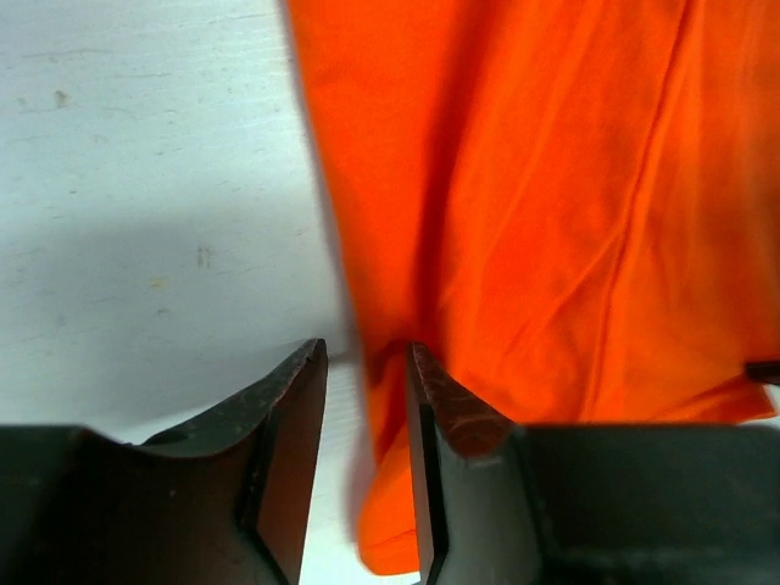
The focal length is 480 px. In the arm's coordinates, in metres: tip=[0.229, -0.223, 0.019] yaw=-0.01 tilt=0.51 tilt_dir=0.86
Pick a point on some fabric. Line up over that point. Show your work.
Fabric: at (553, 170)
Where the gripper would land: (363, 351)
Error right in the image ≈ 0.059 m
Error up in the image ≈ 0.052 m
Image right, in the arm's axes = (cos(yaw), sin(yaw)) = (cos(-0.01), sin(-0.01)) = (1.000, -0.010)
Image up, in the arm's axes = (-sin(yaw), cos(yaw)) = (0.010, 1.000)
Move = error right × image right + error up × image up = 0.059 × (1.000, -0.010) + 0.052 × (0.010, 1.000) = (0.060, 0.051) m
Target = tip + move = (0.229, -0.223) + (0.060, 0.051) = (0.289, -0.172) m
Length of the move = √(0.060² + 0.051²) = 0.079 m
Lined up before moving (within 0.02 m)? 0.079 ≥ 0.02, so no
